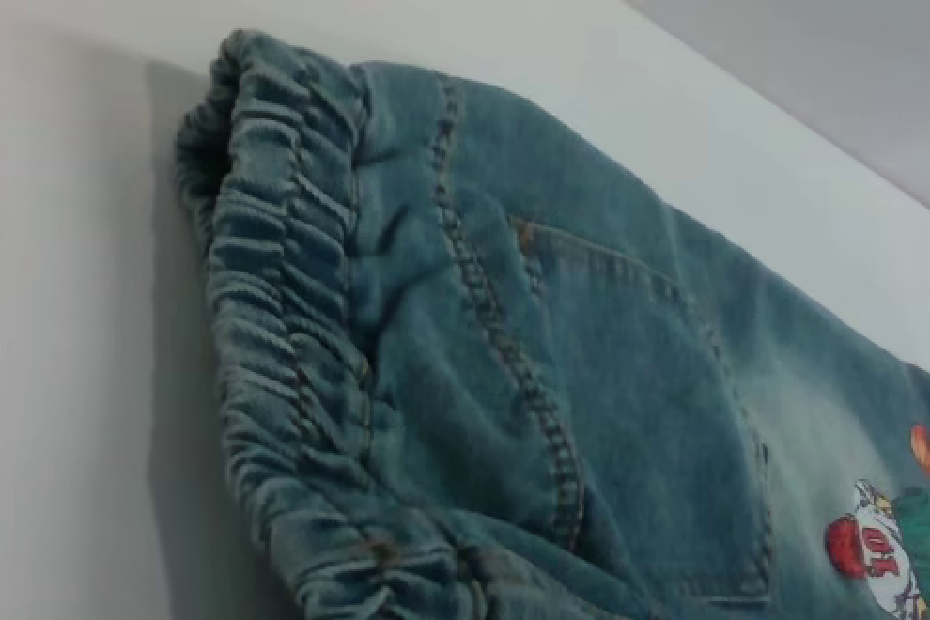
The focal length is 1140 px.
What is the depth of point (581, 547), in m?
0.30
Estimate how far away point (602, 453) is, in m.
0.36
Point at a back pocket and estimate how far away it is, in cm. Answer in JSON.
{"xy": [675, 461], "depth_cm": 38.7}
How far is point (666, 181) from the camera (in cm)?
46.5
